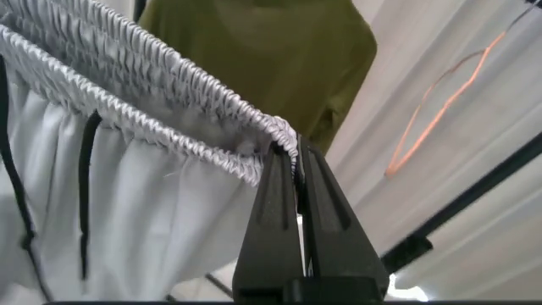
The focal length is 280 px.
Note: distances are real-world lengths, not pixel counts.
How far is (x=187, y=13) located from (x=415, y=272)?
1.442 m

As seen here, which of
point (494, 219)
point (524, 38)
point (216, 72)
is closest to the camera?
point (216, 72)

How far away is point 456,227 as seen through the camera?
112.9 centimetres

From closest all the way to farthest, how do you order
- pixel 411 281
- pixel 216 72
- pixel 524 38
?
pixel 216 72 → pixel 524 38 → pixel 411 281

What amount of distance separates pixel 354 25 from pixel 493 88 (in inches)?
27.25

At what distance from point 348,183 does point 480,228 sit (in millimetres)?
535

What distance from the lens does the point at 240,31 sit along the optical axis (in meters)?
0.414

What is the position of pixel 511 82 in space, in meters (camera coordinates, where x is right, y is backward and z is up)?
(0.770, -0.861, 0.220)

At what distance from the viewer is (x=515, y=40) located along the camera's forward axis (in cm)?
80.8

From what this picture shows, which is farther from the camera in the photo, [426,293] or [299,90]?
[426,293]

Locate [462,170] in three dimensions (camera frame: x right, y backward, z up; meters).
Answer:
(0.737, -1.035, -0.070)

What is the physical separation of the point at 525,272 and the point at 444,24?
1.011 meters

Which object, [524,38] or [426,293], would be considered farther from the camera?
[426,293]

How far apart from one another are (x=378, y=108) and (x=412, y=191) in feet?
1.267

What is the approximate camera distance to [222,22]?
398 mm

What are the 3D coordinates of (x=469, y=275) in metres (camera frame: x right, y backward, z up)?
(0.874, -1.183, -0.538)

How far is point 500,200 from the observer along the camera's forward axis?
101.4cm

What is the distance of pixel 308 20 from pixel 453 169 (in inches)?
36.32

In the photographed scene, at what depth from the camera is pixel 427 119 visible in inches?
38.92

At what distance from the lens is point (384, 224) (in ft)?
4.174

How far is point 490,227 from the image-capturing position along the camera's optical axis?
1062 millimetres

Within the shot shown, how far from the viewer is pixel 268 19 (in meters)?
0.419

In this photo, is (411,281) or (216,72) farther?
(411,281)
